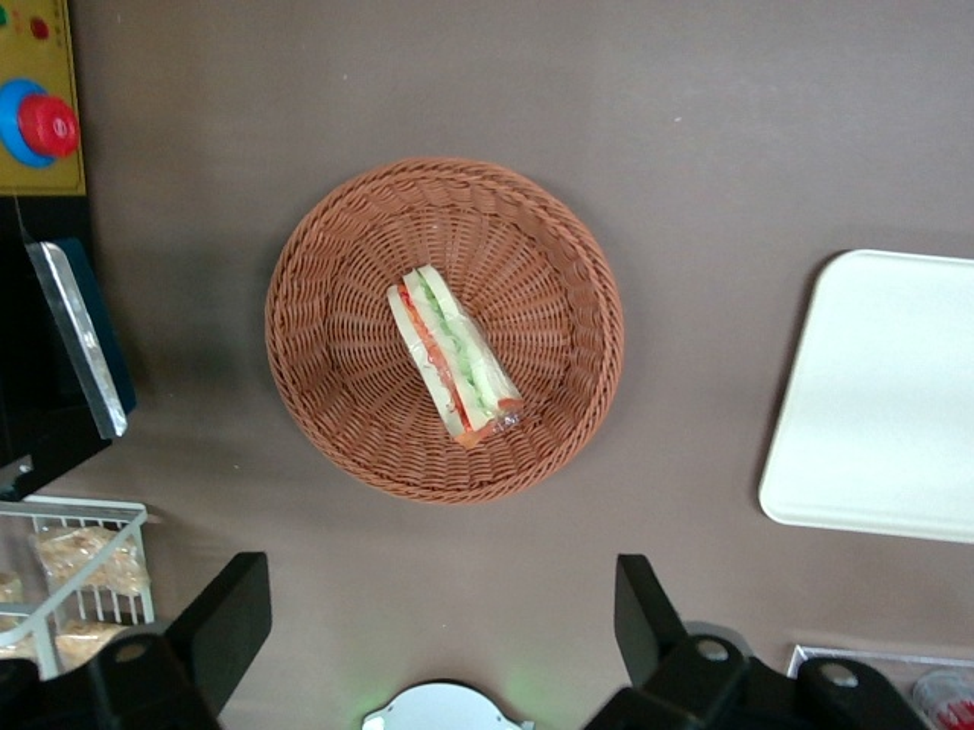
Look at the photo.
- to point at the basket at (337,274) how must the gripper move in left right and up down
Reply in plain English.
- That's 118 millimetres left and 78 millimetres up.
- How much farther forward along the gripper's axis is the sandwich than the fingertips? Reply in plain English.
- It's 279 millimetres.
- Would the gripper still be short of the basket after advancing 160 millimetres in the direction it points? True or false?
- True
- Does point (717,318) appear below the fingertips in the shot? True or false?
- False.
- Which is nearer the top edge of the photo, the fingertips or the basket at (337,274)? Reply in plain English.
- The basket at (337,274) is nearer the top of the photo than the fingertips.
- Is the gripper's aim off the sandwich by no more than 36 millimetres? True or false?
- True
